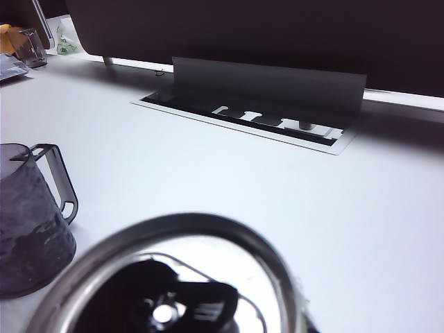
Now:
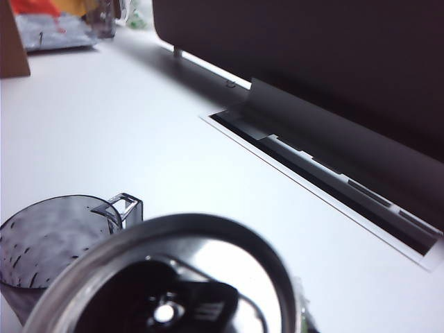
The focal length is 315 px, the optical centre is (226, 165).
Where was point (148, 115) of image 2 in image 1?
[83, 113]
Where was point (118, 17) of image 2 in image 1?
[48, 48]
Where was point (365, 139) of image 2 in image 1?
[273, 75]
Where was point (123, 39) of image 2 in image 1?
[56, 64]
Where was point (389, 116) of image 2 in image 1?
[288, 50]
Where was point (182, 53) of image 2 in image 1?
[112, 60]
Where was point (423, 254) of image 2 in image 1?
[333, 146]
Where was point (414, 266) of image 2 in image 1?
[325, 155]
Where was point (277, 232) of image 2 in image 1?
[207, 163]
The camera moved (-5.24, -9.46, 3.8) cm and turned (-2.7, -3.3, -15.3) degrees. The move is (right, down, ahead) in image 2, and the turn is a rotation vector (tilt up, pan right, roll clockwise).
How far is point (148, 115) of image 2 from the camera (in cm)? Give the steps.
Match in image 1: (83, 113)
Lens distortion: small
Corrected for the turn = (83, 113) rotated by (2.7, 3.3, 15.3) degrees = (123, 66)
Disparity in y = 66 − 115 = -49 px
Pixels from centre = 66 − 165 = -99 px
Depth = (focal length × move down − pixels from centre × move ahead) / disparity = (315 × (-9.46) − (-99) × 3.8) / (-49) = (-2979.9 − (-376.2)) / (-49) = -2603.7 / (-49) = 53.1 cm
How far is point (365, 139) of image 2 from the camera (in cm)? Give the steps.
Match in image 1: (273, 75)
Lens distortion: small
Corrected for the turn = (273, 75) rotated by (2.7, 3.3, 15.3) degrees = (317, 76)
Disparity in y = 76 − 139 = -63 px
Pixels from centre = 76 − 165 = -89 px
Depth = (focal length × move down − pixels from centre × move ahead) / disparity = (315 × (-9.46) − (-89) × 3.8) / (-63) = (-2979.9 − (-338.2)) / (-63) = -2641.7 / (-63) = 41.9 cm
